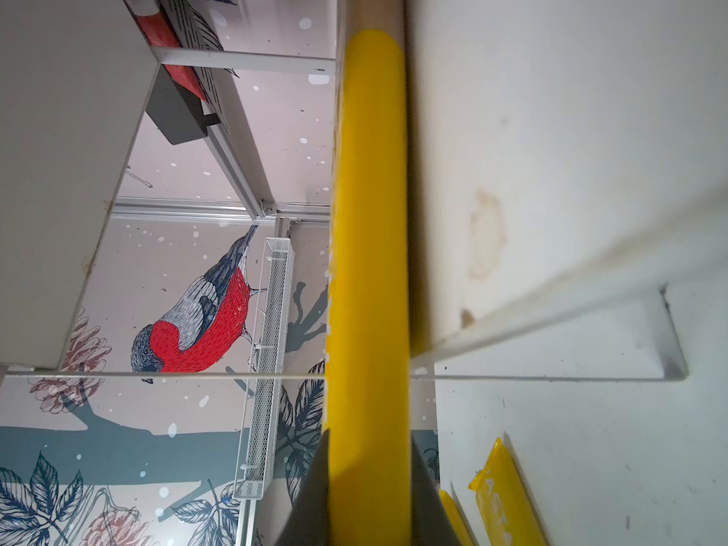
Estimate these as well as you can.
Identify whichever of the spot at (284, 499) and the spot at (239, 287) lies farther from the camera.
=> the spot at (239, 287)
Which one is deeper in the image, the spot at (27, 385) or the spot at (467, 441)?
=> the spot at (27, 385)
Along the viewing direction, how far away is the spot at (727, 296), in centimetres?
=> around 14.6 centimeters
